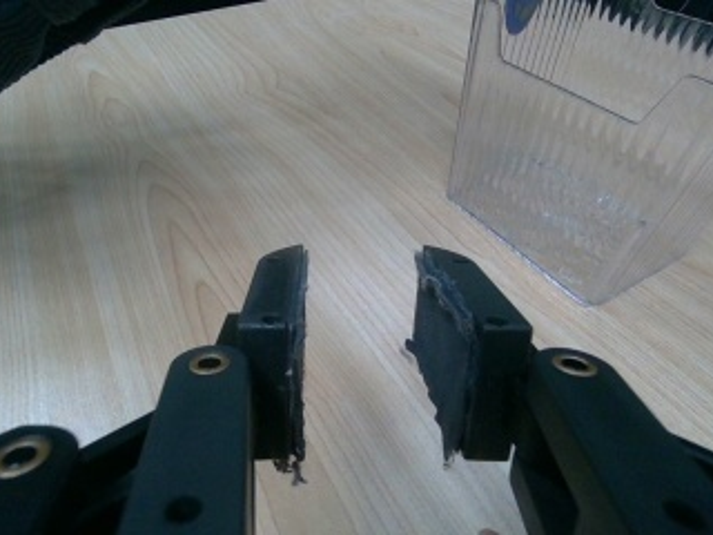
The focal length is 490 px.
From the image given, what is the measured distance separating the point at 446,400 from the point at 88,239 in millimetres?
221

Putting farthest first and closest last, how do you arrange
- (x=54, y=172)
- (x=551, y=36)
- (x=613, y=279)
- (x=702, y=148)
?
(x=54, y=172), (x=613, y=279), (x=551, y=36), (x=702, y=148)

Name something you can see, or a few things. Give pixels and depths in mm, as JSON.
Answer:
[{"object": "holder", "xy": [611, 168], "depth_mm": 189}]

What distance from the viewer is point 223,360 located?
0.07 meters

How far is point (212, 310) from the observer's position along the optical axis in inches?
8.39

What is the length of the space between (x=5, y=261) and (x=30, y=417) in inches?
3.77

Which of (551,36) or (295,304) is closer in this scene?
(295,304)

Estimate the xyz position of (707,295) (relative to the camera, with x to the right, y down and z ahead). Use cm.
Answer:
(16.1, 1.3, 23.8)

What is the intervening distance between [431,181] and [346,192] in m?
0.05

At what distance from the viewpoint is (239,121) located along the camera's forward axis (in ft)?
1.08

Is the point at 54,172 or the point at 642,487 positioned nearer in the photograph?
the point at 642,487

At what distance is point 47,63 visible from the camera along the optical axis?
1.265ft

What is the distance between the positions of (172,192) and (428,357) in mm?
217

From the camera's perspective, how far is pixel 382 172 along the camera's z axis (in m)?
0.29

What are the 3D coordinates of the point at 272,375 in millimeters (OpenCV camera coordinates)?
(-13, 17, 75)

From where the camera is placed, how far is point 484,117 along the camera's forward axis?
23.0cm

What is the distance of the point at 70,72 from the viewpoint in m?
0.38

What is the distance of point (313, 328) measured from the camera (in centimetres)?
20.9
